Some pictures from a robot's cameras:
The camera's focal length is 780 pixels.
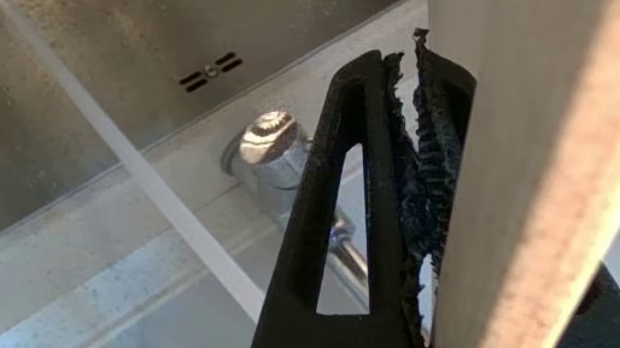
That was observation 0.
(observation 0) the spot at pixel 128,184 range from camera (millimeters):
560
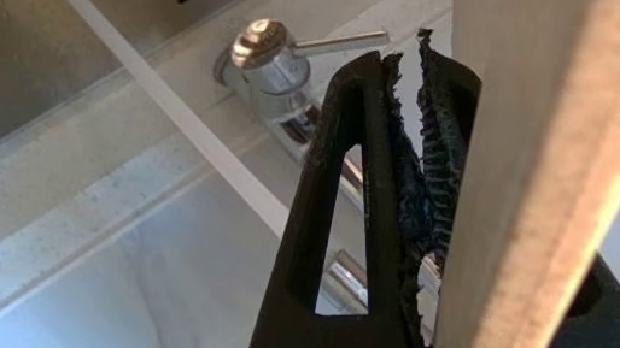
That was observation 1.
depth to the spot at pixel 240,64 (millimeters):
545
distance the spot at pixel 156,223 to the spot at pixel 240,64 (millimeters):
159
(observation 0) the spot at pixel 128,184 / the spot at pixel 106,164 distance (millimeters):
22
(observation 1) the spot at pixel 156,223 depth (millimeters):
627
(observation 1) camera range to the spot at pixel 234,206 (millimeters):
631
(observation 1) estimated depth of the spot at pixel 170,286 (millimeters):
604
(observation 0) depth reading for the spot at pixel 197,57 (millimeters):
609
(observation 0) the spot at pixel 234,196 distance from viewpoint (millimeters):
626
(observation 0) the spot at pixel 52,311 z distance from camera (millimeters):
599
